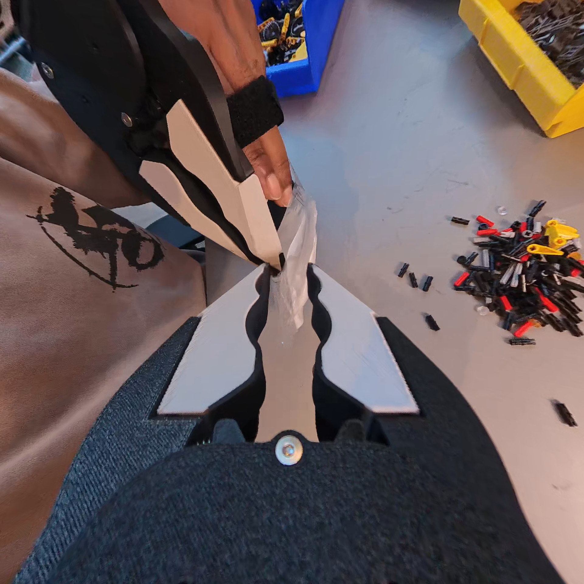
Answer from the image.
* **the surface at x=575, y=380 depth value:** 194 millimetres.
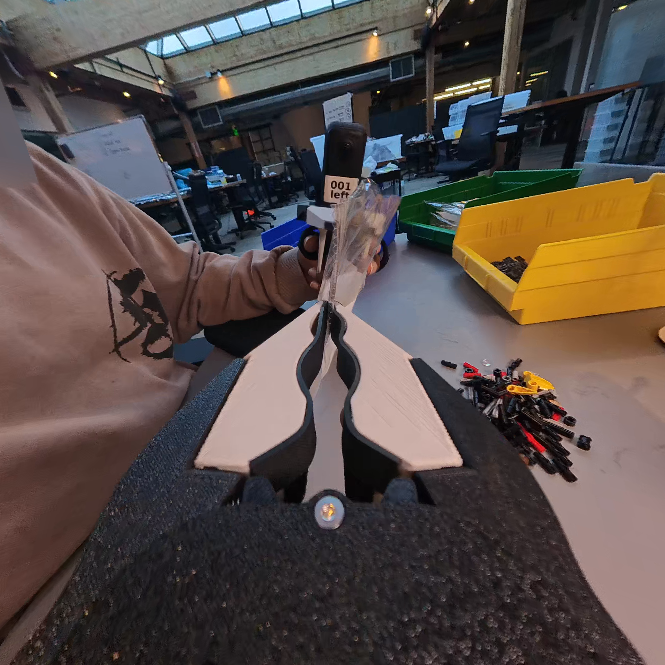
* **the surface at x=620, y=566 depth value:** 149 millimetres.
